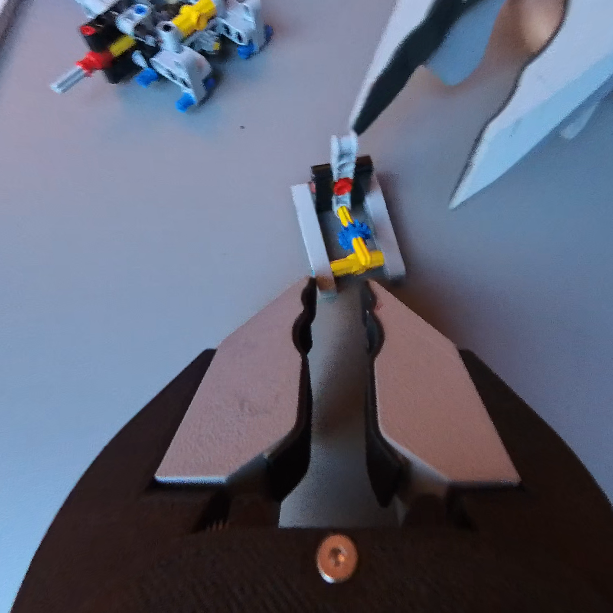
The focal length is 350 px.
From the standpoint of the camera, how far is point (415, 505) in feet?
0.19

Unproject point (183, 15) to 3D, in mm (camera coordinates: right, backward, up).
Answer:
(-56, -176, 138)

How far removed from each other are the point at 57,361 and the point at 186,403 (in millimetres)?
106

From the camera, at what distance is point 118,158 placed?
0.606 ft

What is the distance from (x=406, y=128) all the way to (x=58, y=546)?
204 millimetres

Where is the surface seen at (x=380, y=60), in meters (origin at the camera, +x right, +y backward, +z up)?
(0.030, -0.136, 0.096)

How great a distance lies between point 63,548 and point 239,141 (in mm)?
176

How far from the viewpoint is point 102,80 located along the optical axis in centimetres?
19.9

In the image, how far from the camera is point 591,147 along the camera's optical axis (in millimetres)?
175

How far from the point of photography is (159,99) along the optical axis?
194 millimetres

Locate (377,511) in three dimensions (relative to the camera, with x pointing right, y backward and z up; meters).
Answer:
(0.029, -0.133, -0.081)

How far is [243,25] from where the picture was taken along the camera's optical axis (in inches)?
7.30

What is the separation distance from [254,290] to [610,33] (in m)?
0.15

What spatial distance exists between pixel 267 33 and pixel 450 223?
0.478 ft

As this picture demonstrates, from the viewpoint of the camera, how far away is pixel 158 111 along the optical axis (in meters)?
0.19

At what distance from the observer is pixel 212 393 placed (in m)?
0.08

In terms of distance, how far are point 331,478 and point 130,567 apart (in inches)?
3.75

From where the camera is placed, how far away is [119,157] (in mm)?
185
